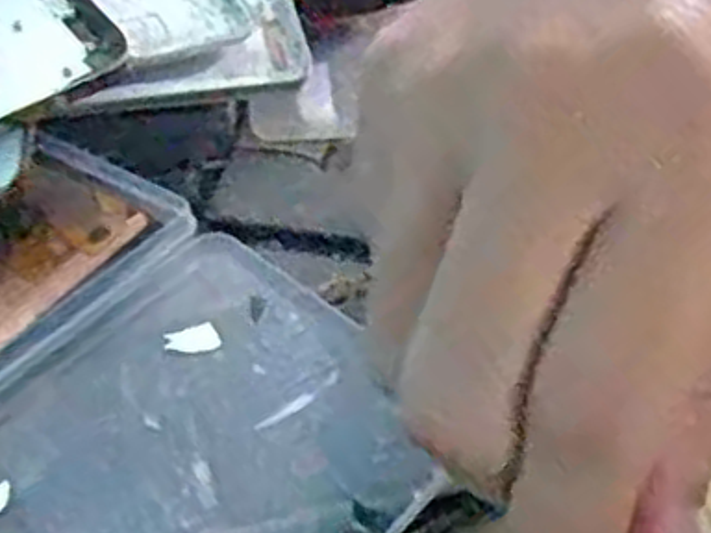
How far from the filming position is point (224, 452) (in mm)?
337

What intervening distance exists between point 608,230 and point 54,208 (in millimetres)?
208

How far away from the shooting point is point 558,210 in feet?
0.621

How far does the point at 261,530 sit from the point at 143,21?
7.55 inches

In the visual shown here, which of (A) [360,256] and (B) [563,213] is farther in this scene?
(A) [360,256]

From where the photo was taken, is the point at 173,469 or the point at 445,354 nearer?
the point at 445,354

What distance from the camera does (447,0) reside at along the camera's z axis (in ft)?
0.725

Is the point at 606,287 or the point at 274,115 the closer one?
the point at 606,287

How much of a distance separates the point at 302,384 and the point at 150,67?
126 millimetres

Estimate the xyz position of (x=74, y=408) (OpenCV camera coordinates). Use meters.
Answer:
(-0.075, 0.037, 0.334)

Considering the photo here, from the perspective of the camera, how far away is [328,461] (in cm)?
33.5

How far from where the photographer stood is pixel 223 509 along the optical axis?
32.6 centimetres

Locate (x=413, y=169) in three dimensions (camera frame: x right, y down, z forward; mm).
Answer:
(10, -16, 204)

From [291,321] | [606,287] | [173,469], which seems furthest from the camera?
[291,321]

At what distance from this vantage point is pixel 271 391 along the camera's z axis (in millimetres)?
351

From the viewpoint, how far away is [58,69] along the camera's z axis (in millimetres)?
366

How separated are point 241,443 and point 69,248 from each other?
0.075 metres

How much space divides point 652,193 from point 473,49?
0.039 meters

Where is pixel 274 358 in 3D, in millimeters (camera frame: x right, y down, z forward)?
(-23, 26, 357)

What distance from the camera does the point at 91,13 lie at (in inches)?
15.01

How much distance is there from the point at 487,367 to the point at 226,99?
24.0 centimetres

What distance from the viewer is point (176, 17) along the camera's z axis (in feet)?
1.411

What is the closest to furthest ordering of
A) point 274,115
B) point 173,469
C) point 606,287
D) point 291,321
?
point 606,287, point 173,469, point 291,321, point 274,115
